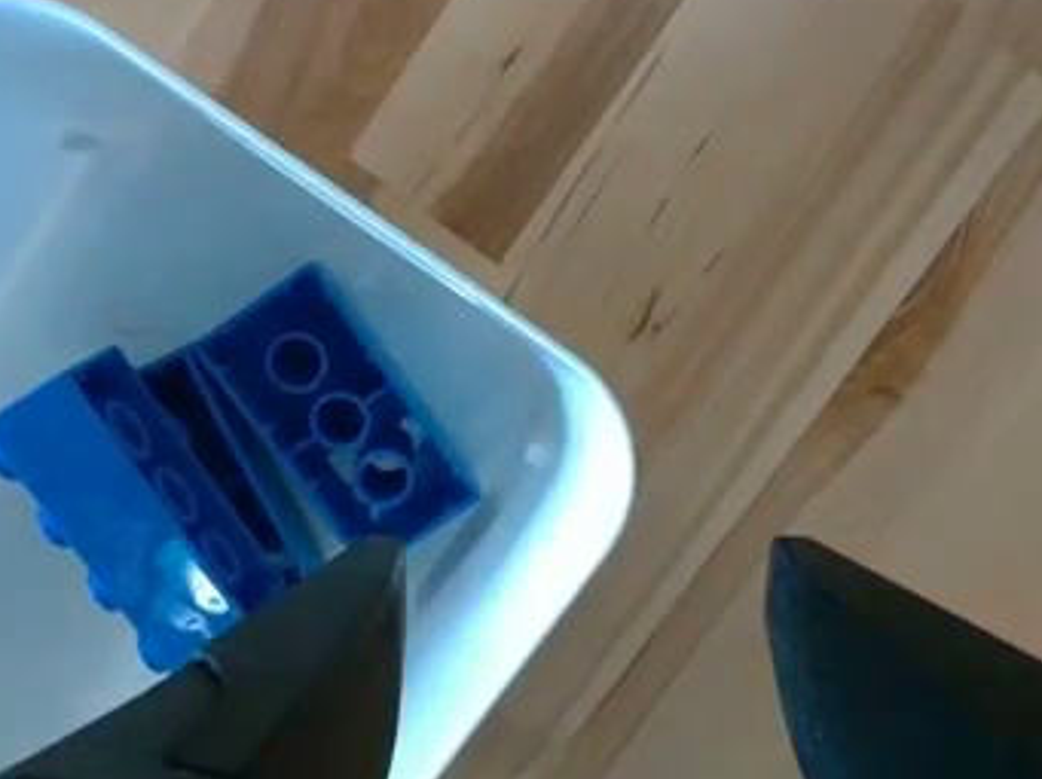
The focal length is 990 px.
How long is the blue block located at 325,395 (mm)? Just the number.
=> 61
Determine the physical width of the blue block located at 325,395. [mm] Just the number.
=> 30
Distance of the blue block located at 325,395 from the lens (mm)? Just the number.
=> 207
